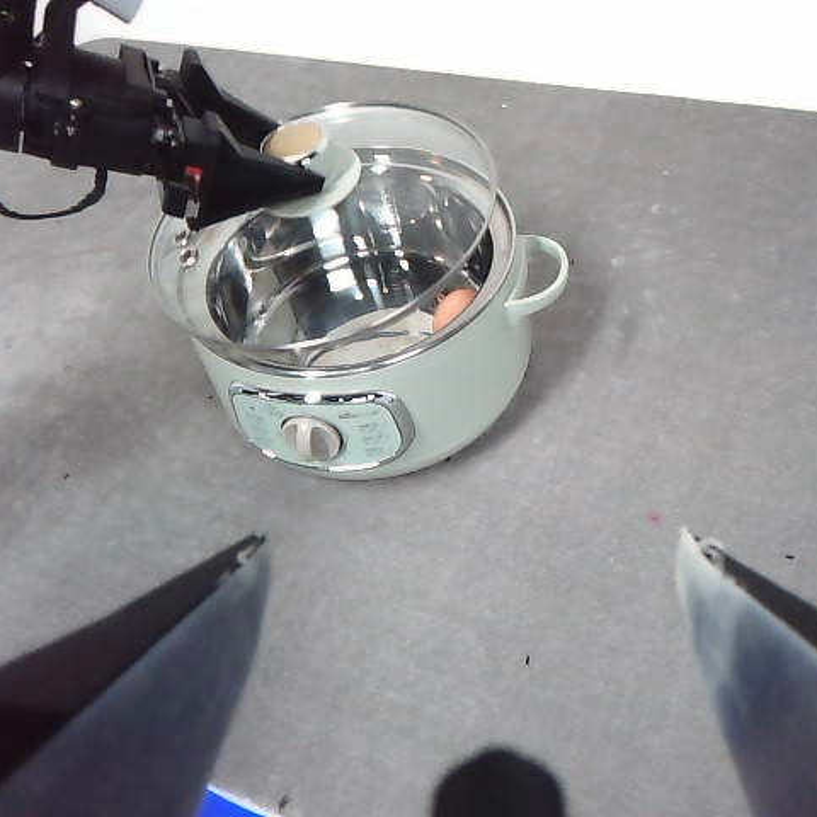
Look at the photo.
Query: How far should I advance the hand so its fingertips are level with the pot located at (443, 400)? In m, please. Answer in JSON.
Result: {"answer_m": 0.357}
Query: what sideways move puts the gripper in line with the pot located at (443, 400)? In m, please. Answer in JSON. Use signs: + is left.
Result: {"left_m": 0.029}
